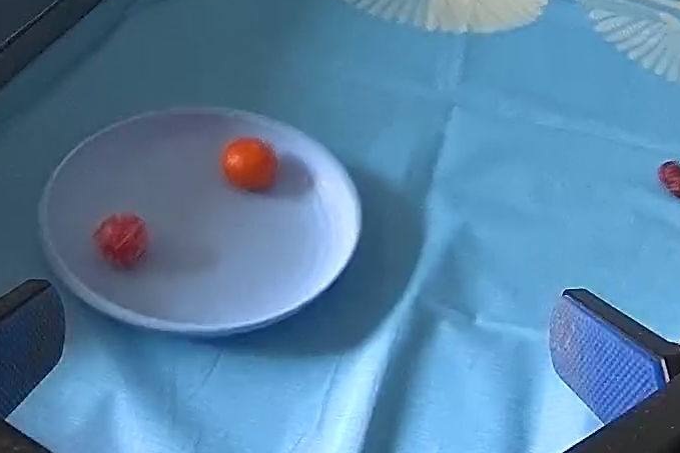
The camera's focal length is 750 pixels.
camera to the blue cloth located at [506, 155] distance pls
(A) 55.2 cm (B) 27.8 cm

A

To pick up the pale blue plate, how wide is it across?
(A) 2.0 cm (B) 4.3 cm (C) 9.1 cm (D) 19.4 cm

D

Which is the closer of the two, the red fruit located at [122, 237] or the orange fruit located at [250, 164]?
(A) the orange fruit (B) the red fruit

B

